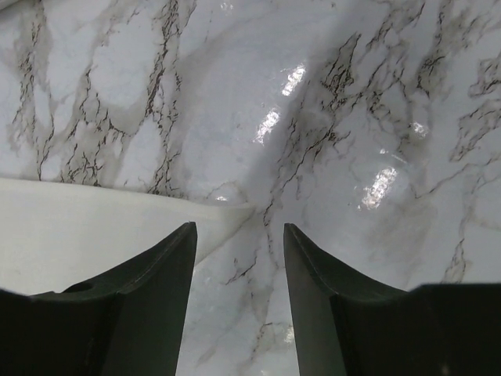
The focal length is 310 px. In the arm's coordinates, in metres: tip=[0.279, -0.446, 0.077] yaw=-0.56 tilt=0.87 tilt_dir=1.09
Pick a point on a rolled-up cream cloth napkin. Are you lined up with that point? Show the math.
Rolled-up cream cloth napkin: pixel (66, 233)
Spot straight below the gripper: (250, 219)
Error right in the picture ≈ -0.131 m
Error up in the picture ≈ -0.010 m
Picture right, in the arm's axes = (cos(yaw), sin(yaw)) = (cos(-0.56), sin(-0.56)) = (0.847, -0.531)
Picture up, in the arm's axes = (-sin(yaw), cos(yaw)) = (0.531, 0.847)
Move = error right · picture right + error up · picture up = -0.131 · (0.847, -0.531) + (-0.010) · (0.531, 0.847) = (-0.116, 0.061) m
New position = tip + move = (0.279, -0.446) + (-0.116, 0.061) = (0.163, -0.385) m
Distance to move = √((-0.116)² + 0.061²) = 0.131 m
Lined up (within 0.02 m)? 0.131 ≥ 0.02, so no
